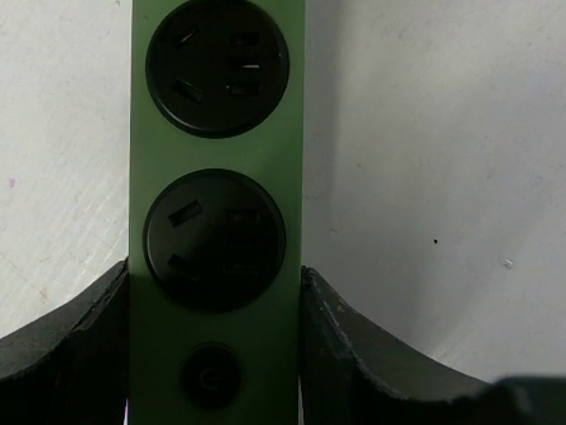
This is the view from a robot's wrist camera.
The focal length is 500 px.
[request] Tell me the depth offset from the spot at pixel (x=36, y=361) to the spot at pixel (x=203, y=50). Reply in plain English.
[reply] My estimate is 5.3 centimetres.
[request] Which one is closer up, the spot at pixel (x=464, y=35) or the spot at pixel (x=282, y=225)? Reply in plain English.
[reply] Going with the spot at pixel (x=282, y=225).
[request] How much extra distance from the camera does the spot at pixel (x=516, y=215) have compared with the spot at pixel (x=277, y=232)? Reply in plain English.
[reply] Roughly 2.2 centimetres.
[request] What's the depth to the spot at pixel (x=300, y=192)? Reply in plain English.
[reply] About 12.9 centimetres.
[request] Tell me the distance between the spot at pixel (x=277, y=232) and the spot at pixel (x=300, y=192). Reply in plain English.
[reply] Roughly 1.2 centimetres.
